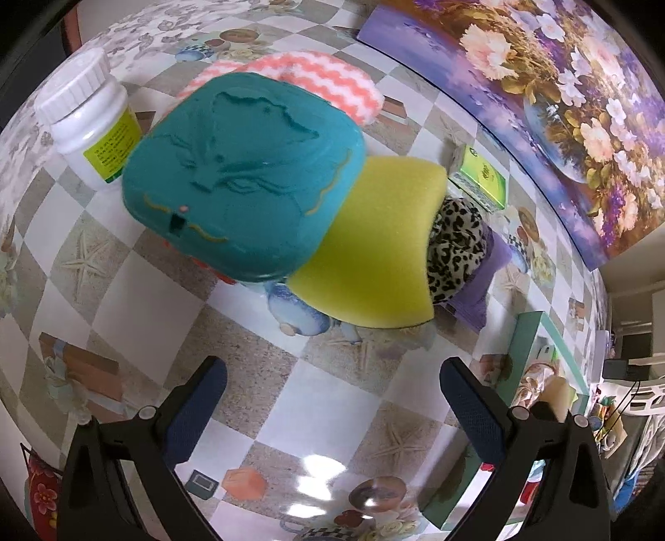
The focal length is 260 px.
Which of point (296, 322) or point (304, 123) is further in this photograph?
point (296, 322)

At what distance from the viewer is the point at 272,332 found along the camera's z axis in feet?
0.498

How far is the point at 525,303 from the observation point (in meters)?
0.225

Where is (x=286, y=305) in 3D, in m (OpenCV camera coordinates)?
(-0.027, 0.012, 0.157)

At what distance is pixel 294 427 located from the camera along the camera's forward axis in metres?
0.145

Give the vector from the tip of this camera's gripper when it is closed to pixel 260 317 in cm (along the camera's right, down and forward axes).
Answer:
(-4.3, -1.5, 2.1)

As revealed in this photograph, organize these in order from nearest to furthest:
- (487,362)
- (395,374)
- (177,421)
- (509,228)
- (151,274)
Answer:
1. (177,421)
2. (151,274)
3. (395,374)
4. (487,362)
5. (509,228)

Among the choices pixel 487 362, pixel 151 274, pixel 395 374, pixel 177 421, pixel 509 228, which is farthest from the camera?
pixel 509 228

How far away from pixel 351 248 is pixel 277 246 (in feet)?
0.153

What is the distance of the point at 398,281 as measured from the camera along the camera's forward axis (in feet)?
0.365

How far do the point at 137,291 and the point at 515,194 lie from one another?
400 mm

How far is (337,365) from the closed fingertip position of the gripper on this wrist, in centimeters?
3.4

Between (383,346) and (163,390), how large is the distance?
0.491 ft

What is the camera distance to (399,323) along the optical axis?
0.411 feet

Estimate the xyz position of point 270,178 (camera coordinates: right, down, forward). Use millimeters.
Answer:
(-19, -33, 73)

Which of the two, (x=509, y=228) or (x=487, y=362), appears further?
(x=509, y=228)

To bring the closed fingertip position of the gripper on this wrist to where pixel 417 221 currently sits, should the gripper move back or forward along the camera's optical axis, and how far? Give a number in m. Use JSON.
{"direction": "back", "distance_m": 0.022}

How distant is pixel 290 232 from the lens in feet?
0.246

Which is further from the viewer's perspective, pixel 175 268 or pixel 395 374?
pixel 395 374

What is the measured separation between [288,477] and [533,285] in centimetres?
31.6

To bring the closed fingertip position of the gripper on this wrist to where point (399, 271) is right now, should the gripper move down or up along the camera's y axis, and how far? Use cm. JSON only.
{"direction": "up", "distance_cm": 4.1}

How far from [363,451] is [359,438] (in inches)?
0.49

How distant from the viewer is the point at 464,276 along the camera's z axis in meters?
0.141

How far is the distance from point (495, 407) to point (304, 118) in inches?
4.82

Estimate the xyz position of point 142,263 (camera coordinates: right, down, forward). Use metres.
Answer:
(-0.123, -0.015, 0.132)

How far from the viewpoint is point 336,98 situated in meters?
0.138

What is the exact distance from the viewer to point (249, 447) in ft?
0.441
